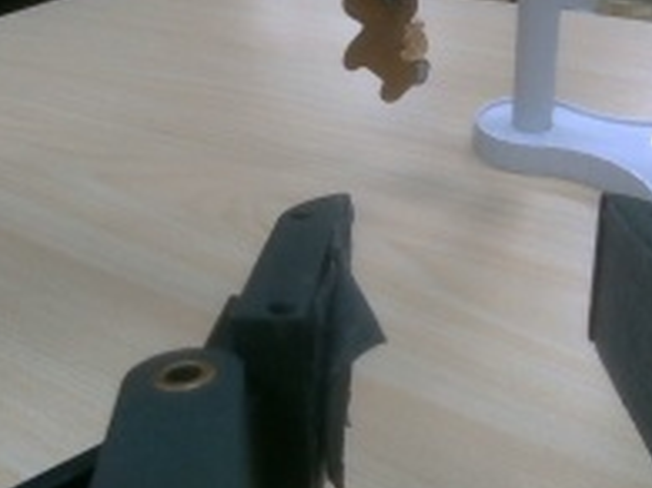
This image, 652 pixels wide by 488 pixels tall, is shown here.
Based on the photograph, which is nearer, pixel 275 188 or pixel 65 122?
pixel 275 188

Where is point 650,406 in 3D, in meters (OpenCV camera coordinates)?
(0.039, 0.019, 0.084)

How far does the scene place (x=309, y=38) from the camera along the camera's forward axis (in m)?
0.521

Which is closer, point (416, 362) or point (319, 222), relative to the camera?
point (319, 222)

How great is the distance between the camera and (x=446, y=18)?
0.541 m

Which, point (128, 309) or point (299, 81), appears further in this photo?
point (299, 81)

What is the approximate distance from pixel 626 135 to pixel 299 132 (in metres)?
0.170

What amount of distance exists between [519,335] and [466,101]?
7.84 inches

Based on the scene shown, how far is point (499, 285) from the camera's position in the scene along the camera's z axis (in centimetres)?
27.4

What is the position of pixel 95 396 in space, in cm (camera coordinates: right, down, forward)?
(-7.3, 4.9, 24.7)

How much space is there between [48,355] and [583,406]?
0.594ft

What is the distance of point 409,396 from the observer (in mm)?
234

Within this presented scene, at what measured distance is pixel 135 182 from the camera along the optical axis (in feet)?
1.194

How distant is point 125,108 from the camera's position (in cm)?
43.9

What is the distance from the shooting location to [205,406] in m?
0.066

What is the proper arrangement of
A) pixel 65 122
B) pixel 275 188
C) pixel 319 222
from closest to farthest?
pixel 319 222 → pixel 275 188 → pixel 65 122

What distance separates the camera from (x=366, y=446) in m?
0.220

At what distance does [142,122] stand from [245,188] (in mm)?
105

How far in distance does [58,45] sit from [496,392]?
0.440 m

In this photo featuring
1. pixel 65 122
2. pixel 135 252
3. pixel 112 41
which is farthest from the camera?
pixel 112 41

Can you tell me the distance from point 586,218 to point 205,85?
10.21 inches

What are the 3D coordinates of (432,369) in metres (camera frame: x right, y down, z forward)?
(0.036, 0.041, 0.242)

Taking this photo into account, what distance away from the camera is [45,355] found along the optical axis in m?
0.266
